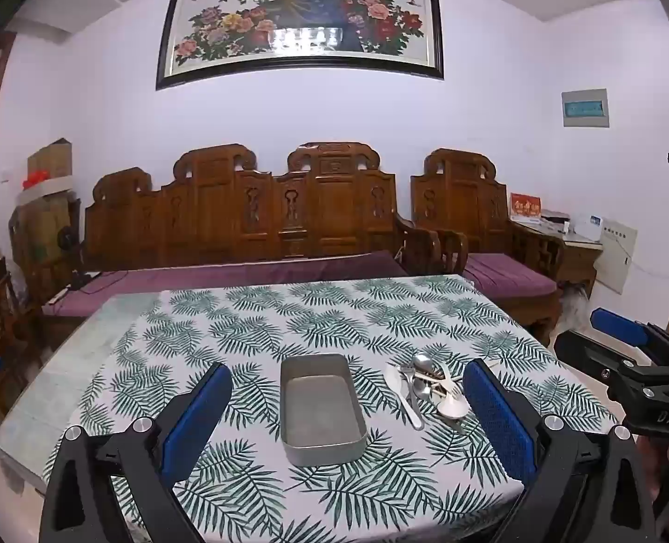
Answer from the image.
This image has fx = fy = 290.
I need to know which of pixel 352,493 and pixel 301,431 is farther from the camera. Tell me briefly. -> Pixel 301,431 is deeper.
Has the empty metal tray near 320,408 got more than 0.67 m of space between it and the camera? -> no
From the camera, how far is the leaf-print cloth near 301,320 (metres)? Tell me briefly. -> Roughly 0.75 m.
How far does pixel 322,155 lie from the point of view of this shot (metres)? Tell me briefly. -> The camera is 1.54 m from pixel 322,155.
